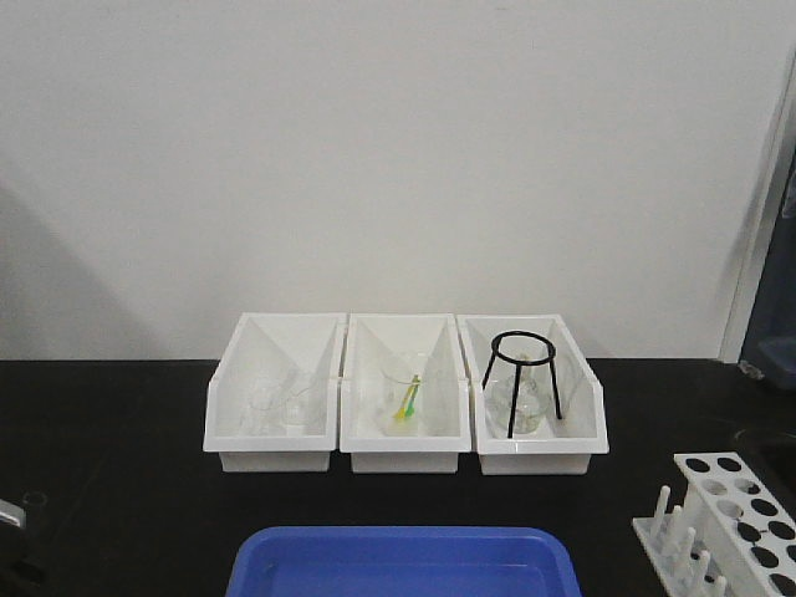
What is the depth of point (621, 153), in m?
0.876
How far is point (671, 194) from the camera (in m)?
0.900
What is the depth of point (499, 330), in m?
0.893
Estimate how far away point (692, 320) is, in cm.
98.7
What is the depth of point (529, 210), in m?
0.900
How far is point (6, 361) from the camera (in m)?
0.986
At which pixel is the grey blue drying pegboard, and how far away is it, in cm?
(770, 342), 94.8 cm
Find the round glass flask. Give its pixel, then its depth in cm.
(529, 417), 83.9 cm
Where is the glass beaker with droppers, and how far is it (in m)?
(406, 381), 0.921 m
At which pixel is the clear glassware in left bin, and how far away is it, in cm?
(274, 408), 85.8 cm
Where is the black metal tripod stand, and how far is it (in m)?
(495, 346), 0.898 m
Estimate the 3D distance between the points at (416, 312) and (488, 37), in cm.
40.9
